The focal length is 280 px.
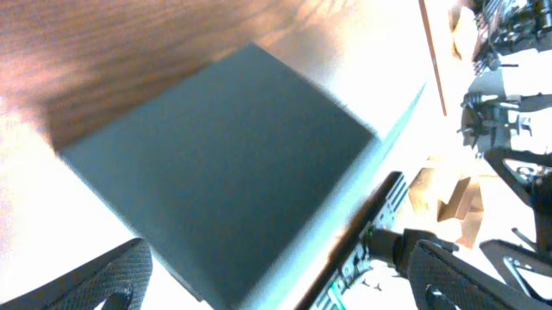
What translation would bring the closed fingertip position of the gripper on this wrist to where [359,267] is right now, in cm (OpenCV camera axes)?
(15.8, 18.4, 44.7)

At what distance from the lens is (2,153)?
0.762 feet

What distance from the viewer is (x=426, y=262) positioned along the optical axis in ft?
0.275

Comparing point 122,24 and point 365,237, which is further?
point 365,237

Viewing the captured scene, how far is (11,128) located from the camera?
236 mm

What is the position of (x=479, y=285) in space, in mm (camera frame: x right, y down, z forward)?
(46, 30, 64)

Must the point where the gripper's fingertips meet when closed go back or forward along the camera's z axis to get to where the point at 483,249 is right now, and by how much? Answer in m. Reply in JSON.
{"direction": "forward", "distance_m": 0.099}

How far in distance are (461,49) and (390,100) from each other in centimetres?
49.0

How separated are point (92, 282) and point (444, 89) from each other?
3.311 ft

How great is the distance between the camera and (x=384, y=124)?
64.2 centimetres

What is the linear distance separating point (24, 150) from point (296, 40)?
375 mm

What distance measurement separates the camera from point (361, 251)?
54.5 cm

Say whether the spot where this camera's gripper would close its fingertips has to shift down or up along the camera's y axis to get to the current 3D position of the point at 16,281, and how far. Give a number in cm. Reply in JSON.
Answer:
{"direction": "down", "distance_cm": 7.5}

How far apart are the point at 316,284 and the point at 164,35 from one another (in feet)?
1.477

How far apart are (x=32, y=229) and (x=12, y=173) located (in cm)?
5.2

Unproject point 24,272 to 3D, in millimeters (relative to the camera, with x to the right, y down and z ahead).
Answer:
(-222, 103, 243)

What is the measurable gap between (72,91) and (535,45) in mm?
1505

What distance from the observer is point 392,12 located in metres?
0.657

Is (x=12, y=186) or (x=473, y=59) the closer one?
(x=12, y=186)

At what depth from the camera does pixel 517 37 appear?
1.123 metres

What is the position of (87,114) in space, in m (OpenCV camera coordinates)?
(-0.187, -0.040, 0.271)

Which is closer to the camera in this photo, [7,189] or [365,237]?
[7,189]

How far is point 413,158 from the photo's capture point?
0.740 m

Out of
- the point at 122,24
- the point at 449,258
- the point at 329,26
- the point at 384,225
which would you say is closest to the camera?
the point at 449,258

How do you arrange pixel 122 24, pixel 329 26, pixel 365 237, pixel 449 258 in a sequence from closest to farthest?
1. pixel 449 258
2. pixel 122 24
3. pixel 329 26
4. pixel 365 237

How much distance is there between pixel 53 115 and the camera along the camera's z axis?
0.254m

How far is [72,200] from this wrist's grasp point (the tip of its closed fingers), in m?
0.259
